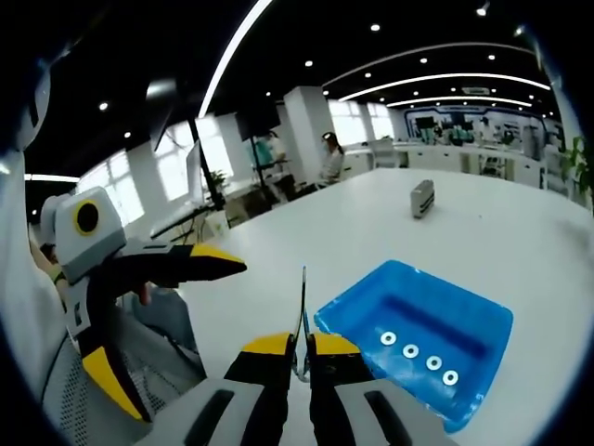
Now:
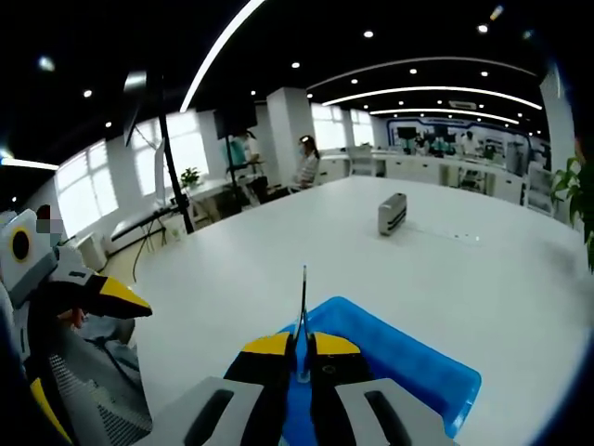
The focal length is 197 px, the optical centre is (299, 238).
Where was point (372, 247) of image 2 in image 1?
[407, 229]
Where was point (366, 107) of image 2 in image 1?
[382, 100]
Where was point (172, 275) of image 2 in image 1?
hidden
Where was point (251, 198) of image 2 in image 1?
[279, 196]
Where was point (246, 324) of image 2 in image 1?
[307, 297]
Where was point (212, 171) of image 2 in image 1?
[237, 173]
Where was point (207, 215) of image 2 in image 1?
[236, 215]
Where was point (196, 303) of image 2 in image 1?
[253, 285]
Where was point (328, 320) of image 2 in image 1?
[384, 281]
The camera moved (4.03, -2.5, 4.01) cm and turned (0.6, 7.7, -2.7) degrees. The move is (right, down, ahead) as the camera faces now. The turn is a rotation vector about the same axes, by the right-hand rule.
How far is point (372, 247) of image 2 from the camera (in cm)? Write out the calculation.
Match in image 1: (407, 229)
Lens distortion: too large to triangulate
Estimated depth ≈ 36.3 cm
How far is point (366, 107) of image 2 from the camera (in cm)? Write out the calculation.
Match in image 1: (382, 100)
Lens distortion: too large to triangulate
Estimated depth ≈ 524.8 cm
